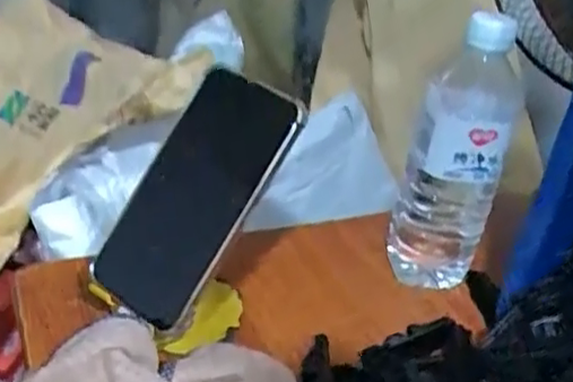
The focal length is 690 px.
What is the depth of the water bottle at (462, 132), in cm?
52.2
